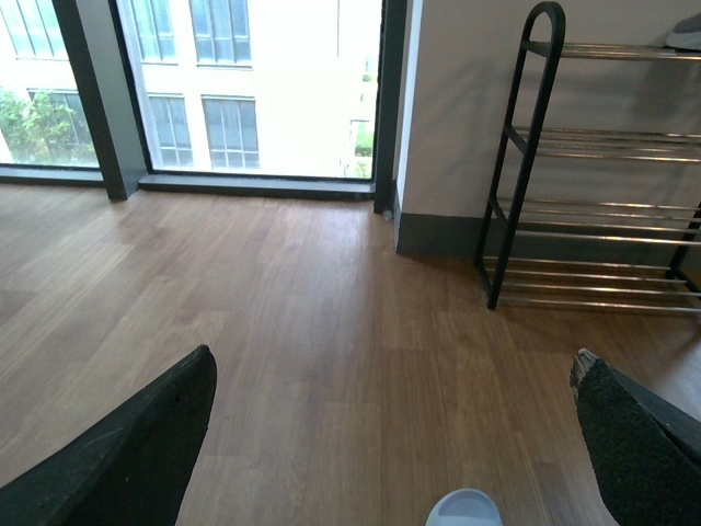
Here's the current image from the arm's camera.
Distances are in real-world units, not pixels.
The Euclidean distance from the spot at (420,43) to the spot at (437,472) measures 0.786 meters.
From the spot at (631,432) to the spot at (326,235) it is 1.163 meters.
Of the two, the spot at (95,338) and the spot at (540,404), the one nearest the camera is the spot at (540,404).
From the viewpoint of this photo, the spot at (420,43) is 0.871 meters away.
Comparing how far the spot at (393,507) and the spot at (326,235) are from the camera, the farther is the spot at (326,235).
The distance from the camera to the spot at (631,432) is 0.078 meters.
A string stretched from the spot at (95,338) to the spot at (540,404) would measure 0.845 meters.
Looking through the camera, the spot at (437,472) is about 0.636 meters away.
